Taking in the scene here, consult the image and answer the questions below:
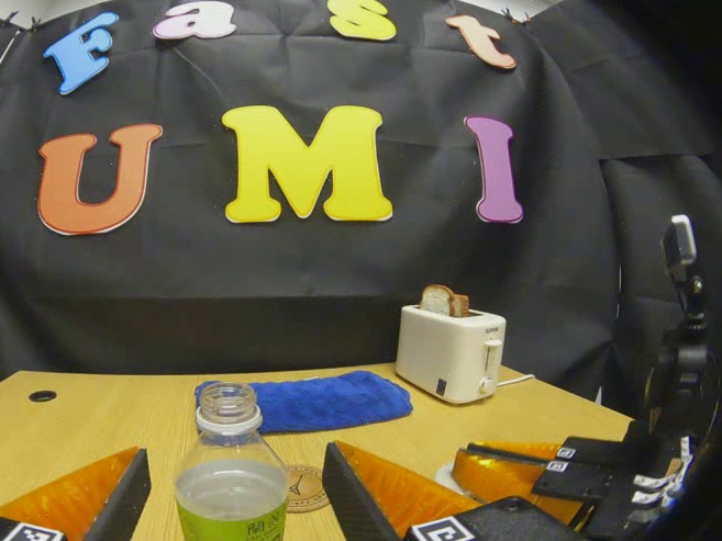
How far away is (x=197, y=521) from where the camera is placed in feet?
0.327

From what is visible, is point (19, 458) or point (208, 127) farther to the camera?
point (208, 127)

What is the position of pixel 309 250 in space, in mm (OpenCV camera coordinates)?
(-94, -41, 646)

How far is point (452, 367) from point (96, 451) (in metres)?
0.521

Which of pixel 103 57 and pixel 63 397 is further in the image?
pixel 103 57

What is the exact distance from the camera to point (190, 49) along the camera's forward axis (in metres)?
0.618

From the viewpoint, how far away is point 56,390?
39.1cm

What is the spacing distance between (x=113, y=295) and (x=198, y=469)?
1.828ft

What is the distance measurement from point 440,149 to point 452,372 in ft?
1.749

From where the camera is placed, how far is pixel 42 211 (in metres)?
0.471

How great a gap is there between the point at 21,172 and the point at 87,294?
14.35 inches

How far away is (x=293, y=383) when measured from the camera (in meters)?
0.530

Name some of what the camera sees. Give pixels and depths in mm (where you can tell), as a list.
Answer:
- folded blue towel [325, 399]: 476 mm
- wooden table [99, 421]: 332 mm
- white toaster [450, 351]: 542 mm
- water bottle [232, 500]
- round coaster [307, 488]: 272 mm

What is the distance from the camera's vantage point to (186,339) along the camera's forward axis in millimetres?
570

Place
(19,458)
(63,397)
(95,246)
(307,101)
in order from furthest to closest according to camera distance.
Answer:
(307,101), (95,246), (63,397), (19,458)

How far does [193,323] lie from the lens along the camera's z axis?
0.569 m

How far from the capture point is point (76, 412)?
340 millimetres

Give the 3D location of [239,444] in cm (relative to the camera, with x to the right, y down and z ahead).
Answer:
(-4.4, 8.0, 11.8)
